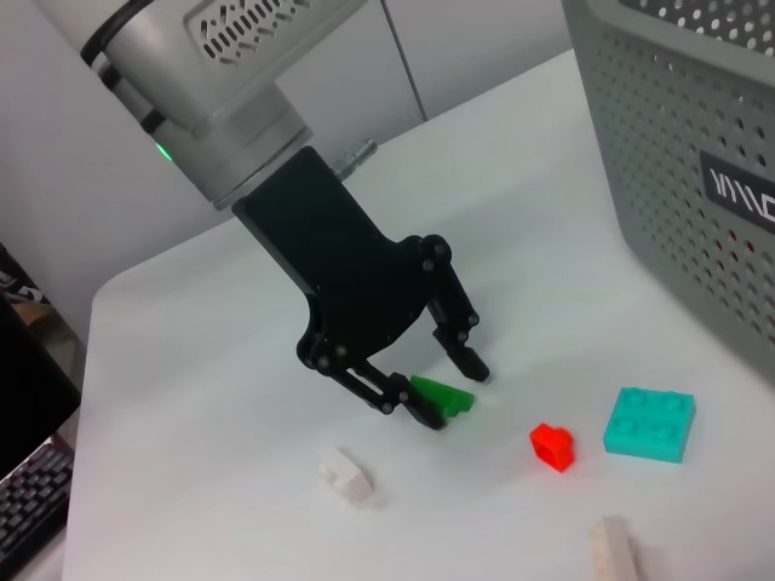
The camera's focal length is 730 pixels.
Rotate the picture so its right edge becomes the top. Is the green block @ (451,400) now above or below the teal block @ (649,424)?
below
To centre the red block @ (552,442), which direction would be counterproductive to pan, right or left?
left
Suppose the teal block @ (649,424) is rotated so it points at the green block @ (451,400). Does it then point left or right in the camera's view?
left
